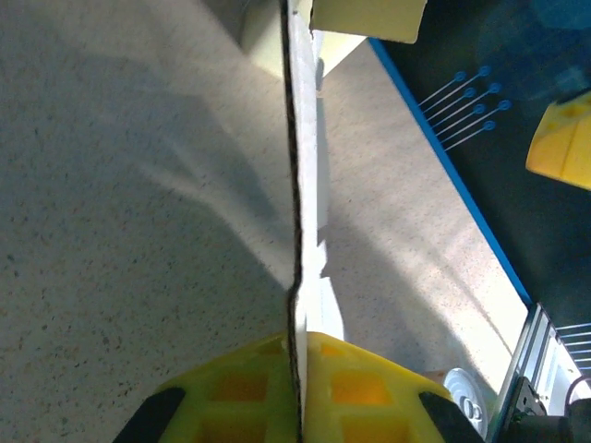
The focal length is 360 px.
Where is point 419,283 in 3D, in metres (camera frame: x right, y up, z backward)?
(0.176, -0.089, -0.508)

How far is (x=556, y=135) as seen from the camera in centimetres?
16.5

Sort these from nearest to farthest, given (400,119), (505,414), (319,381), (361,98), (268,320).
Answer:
(319,381) → (268,320) → (505,414) → (361,98) → (400,119)

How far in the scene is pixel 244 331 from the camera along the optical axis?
1.055 ft

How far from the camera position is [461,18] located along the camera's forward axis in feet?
2.160

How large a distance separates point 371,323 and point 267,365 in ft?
1.227

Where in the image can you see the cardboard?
[303, 185]

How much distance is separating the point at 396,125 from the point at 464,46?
0.206 meters

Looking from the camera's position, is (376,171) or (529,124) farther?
(529,124)

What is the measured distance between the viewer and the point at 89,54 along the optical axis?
33.2 centimetres

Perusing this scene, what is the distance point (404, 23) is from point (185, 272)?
24.5 cm

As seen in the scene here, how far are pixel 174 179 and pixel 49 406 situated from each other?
196 mm

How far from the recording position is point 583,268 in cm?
66.2

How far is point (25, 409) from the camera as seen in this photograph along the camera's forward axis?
217mm

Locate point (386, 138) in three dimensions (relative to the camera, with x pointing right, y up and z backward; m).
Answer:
(0.154, 0.139, -0.608)

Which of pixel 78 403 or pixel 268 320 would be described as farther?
pixel 268 320

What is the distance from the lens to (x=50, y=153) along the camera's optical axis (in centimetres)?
27.9

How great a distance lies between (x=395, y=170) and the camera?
587 millimetres
